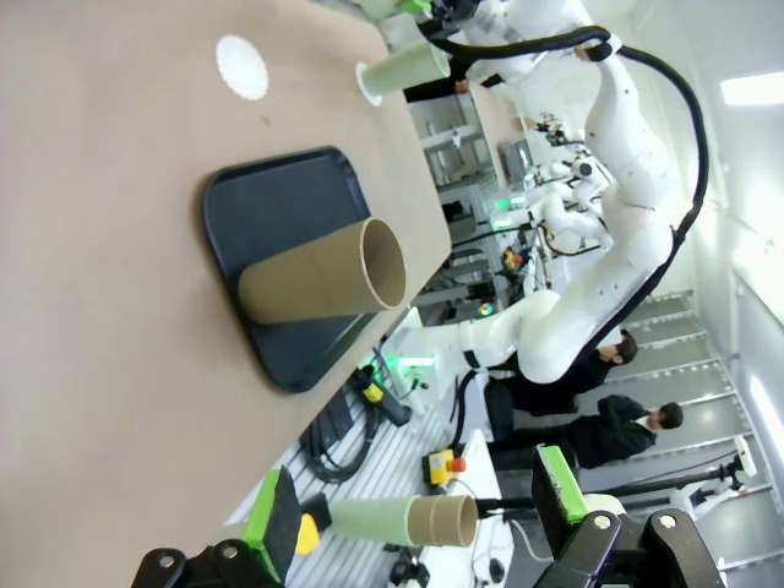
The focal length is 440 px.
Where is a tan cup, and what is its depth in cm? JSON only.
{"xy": [347, 272], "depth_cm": 35.7}
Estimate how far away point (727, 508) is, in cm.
245.0
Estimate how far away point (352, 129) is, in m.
0.682
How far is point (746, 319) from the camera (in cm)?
301.8
